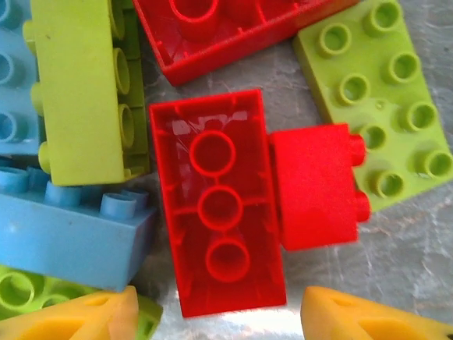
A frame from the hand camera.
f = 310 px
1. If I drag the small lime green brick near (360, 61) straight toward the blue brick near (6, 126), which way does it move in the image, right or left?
left
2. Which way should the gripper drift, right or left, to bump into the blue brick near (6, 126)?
left
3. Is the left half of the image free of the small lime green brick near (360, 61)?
yes
